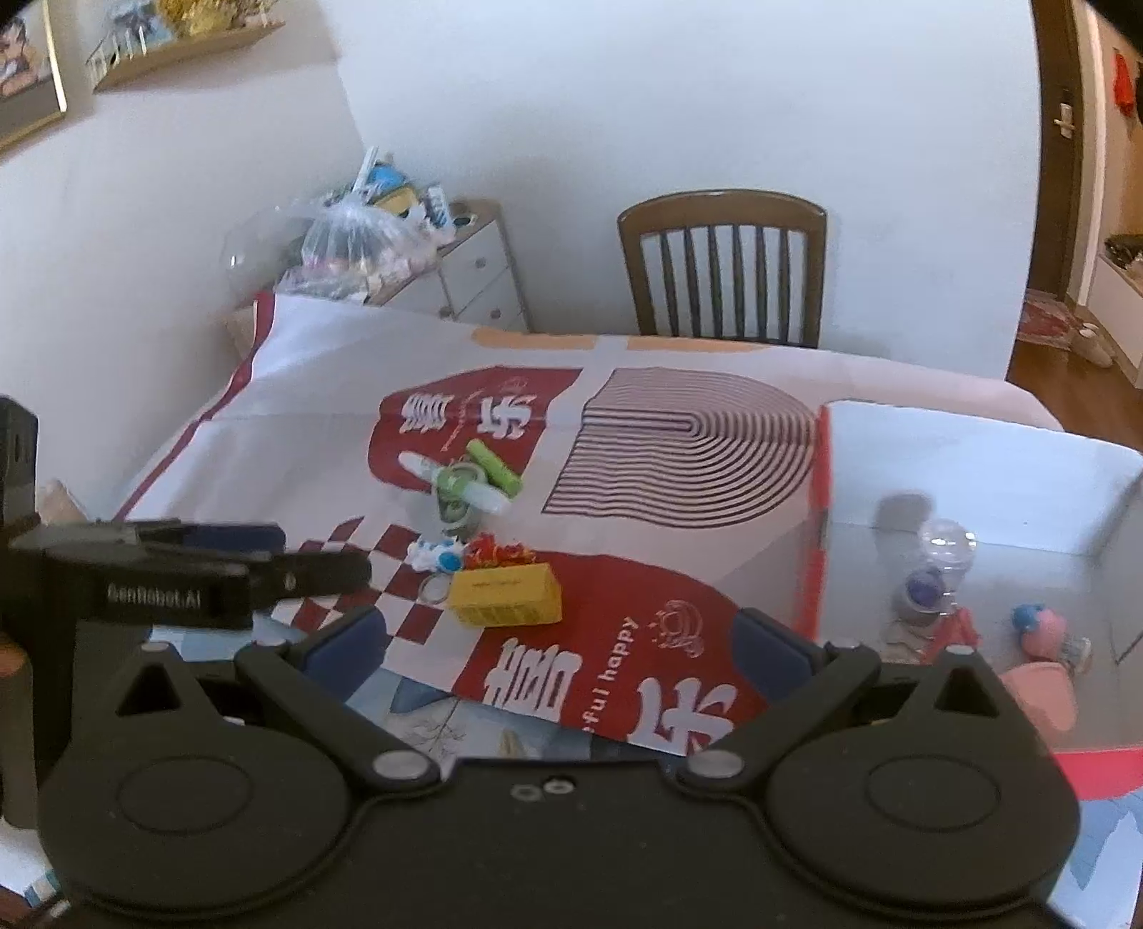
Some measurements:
I need the width of the yellow box near column 521, row 594. In metres, please.
0.041 m

How big is the yellow box near column 521, row 594 along its longest side? In metres, please.
0.078 m

